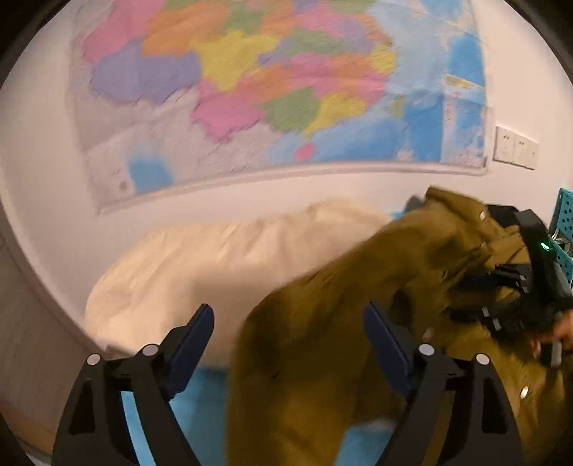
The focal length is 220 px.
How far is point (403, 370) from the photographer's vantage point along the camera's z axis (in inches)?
2.53

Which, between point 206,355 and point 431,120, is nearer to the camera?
point 206,355

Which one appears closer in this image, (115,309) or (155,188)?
(115,309)

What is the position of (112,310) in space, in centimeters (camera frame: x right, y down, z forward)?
(-25.4, 9.3, 23.4)

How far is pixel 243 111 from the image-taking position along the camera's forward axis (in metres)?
0.315

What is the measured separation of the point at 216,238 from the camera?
12.80 inches

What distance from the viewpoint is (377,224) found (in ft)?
1.072

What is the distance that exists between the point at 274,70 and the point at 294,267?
0.979 ft

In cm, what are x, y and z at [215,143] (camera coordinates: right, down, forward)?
(-12.9, -18.2, 34.9)

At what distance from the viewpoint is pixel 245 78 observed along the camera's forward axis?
0.272 meters

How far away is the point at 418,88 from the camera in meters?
0.263

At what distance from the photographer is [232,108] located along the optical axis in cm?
31.0

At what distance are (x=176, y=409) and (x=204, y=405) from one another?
4.0 centimetres

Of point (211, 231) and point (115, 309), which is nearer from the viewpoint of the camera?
point (115, 309)

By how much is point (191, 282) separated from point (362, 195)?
0.339 metres

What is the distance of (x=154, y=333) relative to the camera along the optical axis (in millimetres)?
221

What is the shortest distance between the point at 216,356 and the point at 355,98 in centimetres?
40.9

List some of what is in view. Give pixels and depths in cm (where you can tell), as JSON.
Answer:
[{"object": "large coloured map", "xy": [269, 89], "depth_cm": 28.8}, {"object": "blue sheet", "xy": [201, 401], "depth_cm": 20.0}, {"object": "olive-green jacket", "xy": [340, 322]}, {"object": "wall socket", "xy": [516, 147]}, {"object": "teal perforated crate", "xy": [565, 214]}, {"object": "cream pillow", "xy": [214, 265], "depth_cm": 28.3}]
